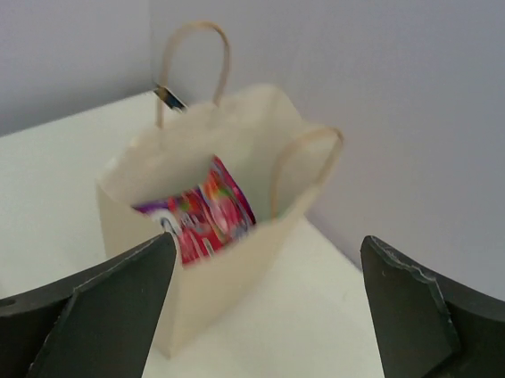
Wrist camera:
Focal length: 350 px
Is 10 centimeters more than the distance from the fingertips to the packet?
No
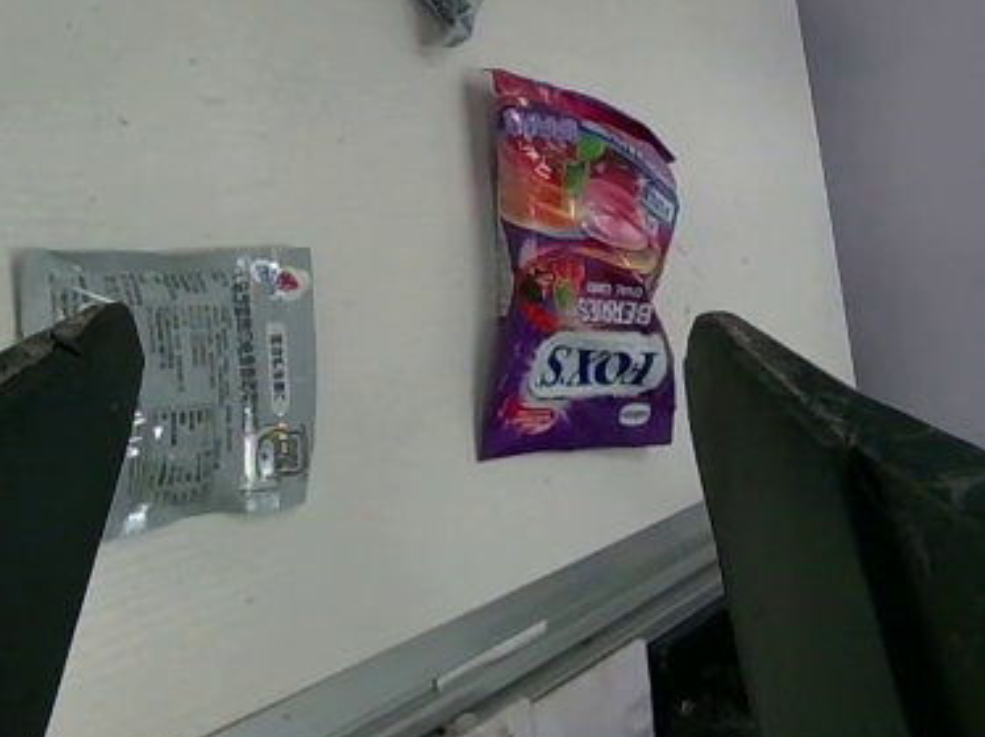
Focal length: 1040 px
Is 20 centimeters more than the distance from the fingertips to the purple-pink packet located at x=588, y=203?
No
